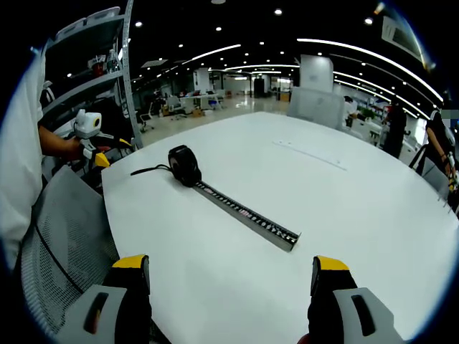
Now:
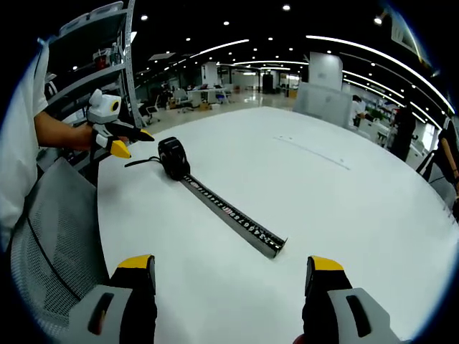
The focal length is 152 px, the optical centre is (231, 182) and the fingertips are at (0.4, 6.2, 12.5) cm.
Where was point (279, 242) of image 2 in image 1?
[295, 237]
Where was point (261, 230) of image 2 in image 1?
[277, 228]
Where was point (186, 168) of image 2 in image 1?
[197, 175]
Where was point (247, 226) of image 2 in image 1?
[264, 225]
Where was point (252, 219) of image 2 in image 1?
[268, 219]
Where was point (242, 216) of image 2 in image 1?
[258, 217]
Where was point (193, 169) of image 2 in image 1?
[203, 175]
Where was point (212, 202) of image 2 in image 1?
[228, 206]
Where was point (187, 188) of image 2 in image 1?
[201, 194]
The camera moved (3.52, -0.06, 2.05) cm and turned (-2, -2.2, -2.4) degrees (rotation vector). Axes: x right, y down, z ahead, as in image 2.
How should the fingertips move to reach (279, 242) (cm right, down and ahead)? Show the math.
Same point in image 1: (295, 237)
Lens distortion: too large to triangulate
Depth by eye ≈ 18.3 cm
Right of the camera ≈ 6.4 cm
Down from the camera ≈ 8.1 cm
Offset = (right, down, depth) − fingertips = (6.4, 8.1, 18.3) − (0.4, 6.2, 12.5) = (6.0, 1.9, 5.8) cm
Would the fingertips close on that exact spot? no
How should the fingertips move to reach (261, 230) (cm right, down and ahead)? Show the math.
Same point in image 1: (277, 228)
Lens distortion: too large to triangulate
Depth by eye ≈ 20.4 cm
Right of the camera ≈ 4.2 cm
Down from the camera ≈ 6.8 cm
Offset = (right, down, depth) − fingertips = (4.2, 6.8, 20.4) − (0.4, 6.2, 12.5) = (3.8, 0.6, 7.9) cm
Would the fingertips close on that exact spot? no
